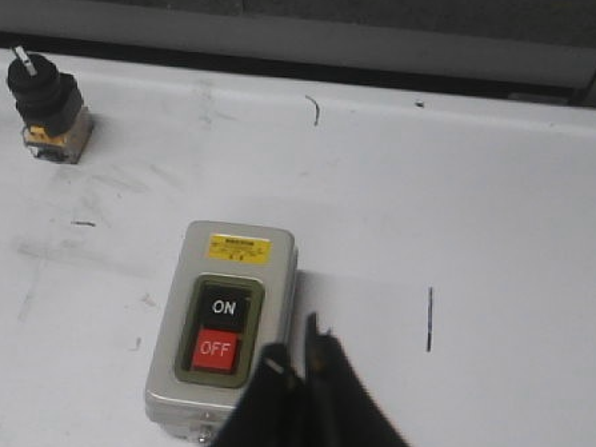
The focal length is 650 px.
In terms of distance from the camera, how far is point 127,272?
0.370 metres

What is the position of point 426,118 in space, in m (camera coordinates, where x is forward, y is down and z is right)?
(0.433, -0.069, 0.084)

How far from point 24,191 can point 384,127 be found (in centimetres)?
22.9

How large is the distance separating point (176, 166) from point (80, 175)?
5.9 centimetres

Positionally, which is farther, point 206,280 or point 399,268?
point 399,268

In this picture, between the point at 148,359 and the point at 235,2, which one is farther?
the point at 235,2

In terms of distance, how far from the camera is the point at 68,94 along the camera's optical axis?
383mm

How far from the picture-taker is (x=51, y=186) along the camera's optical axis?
0.401 m

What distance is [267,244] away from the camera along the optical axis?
322mm

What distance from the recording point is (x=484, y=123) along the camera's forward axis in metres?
0.432

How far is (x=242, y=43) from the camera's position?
441mm

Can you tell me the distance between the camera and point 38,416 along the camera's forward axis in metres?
0.327

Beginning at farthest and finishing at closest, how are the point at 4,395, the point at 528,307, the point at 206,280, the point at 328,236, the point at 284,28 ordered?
the point at 284,28, the point at 328,236, the point at 528,307, the point at 4,395, the point at 206,280

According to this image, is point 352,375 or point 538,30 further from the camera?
point 538,30

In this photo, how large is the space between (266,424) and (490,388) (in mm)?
280

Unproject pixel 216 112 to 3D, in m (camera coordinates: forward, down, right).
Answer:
(0.434, -0.073, -0.054)

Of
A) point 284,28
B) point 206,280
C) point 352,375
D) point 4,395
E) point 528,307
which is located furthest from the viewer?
point 284,28

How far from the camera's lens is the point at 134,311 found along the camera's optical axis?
14.08 inches

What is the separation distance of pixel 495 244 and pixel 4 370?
0.903ft

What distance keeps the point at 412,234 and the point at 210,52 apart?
0.192 m

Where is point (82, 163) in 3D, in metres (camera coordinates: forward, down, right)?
(0.410, -0.038, -0.135)

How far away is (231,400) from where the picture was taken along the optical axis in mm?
282

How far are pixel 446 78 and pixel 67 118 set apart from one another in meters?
0.246
